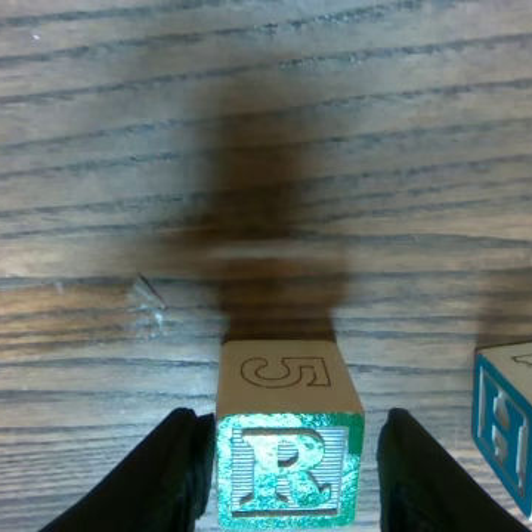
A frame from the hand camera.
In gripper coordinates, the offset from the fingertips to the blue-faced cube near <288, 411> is 0.3 centimeters to the right, 0.9 centimeters up and 0.2 centimeters back.
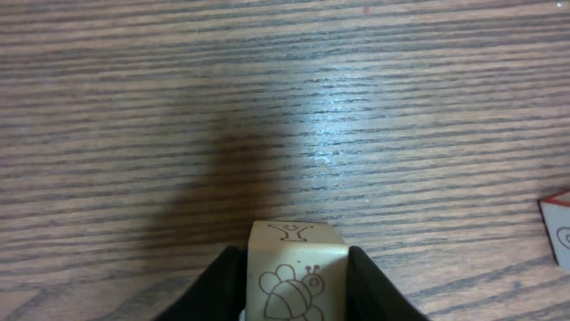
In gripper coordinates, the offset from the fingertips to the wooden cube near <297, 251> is 0.5 centimeters to the right, 1.1 centimeters up and 0.6 centimeters back.
